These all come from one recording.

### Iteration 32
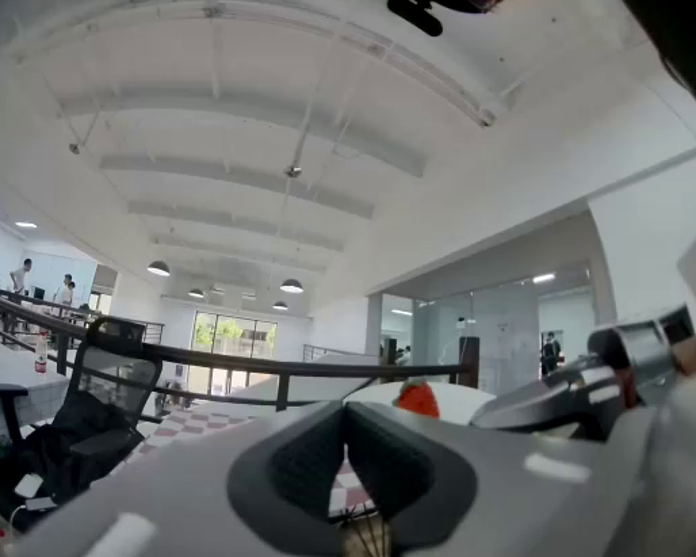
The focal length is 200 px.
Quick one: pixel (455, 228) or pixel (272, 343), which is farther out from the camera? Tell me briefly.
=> When pixel (272, 343) and pixel (455, 228) are compared by camera distance, the farther is pixel (272, 343).
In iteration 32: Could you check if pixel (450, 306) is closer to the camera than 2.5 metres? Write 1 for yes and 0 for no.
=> 0

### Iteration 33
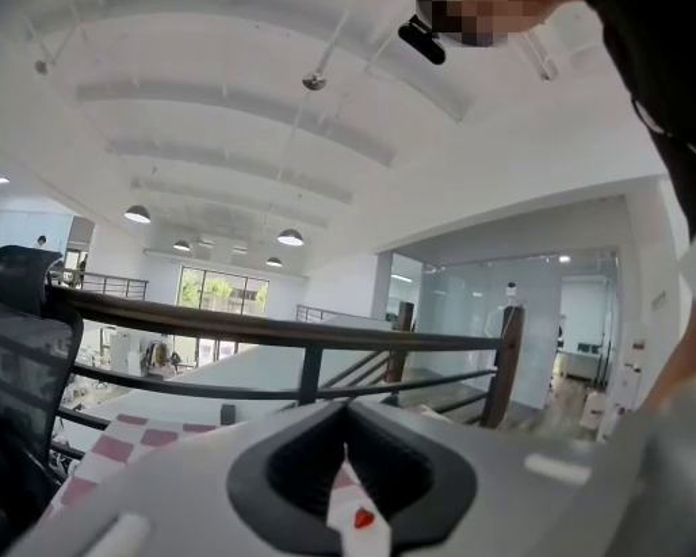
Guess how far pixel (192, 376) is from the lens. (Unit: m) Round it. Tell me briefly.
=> Pixel (192, 376) appears at a camera distance of 1.4 metres.
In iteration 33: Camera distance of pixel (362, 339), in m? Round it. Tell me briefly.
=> Measured from the camera, pixel (362, 339) is 0.7 metres away.
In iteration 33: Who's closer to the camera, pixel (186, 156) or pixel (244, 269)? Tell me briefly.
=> Weighing pixel (186, 156) against pixel (244, 269) for camera distance, the nearer is pixel (186, 156).
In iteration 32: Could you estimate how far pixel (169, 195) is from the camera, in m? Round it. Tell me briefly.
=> Looking through the camera, pixel (169, 195) is about 3.3 metres away.
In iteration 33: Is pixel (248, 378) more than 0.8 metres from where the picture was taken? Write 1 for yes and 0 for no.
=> 1
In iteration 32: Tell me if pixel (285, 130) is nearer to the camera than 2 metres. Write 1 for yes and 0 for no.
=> 0
